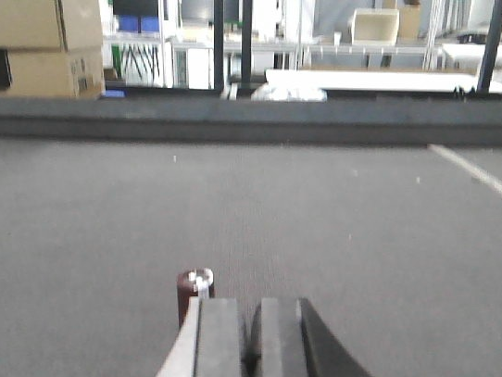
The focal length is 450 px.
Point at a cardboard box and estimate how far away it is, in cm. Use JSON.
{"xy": [38, 73], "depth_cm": 87.8}
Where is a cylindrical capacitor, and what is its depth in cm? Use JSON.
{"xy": [194, 282], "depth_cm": 35.4}
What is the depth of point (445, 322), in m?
0.380
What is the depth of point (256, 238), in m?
0.519
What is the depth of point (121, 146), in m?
0.851
